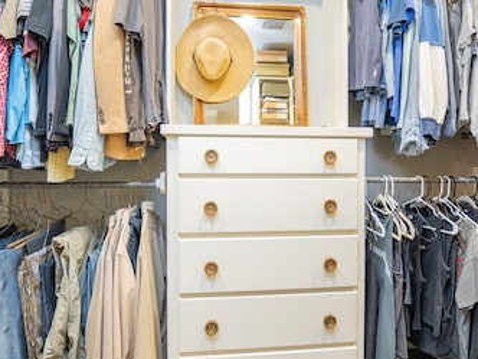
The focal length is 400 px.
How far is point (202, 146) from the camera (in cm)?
146.2
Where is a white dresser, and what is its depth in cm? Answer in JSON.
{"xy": [265, 211], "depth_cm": 149.6}
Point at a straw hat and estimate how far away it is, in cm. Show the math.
Location: (213, 58)
Endpoints: (213, 101), (215, 15)
Size in pixels = sqrt((215 - 213)^2 + (101 - 15)^2) = 86 px
Real size ≈ 39.0 cm
Distance from the camera = focal length * real size / size in pixels = 400 * 39.0 / 86 = 181.4 cm
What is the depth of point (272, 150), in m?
1.50
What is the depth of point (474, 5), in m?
1.66
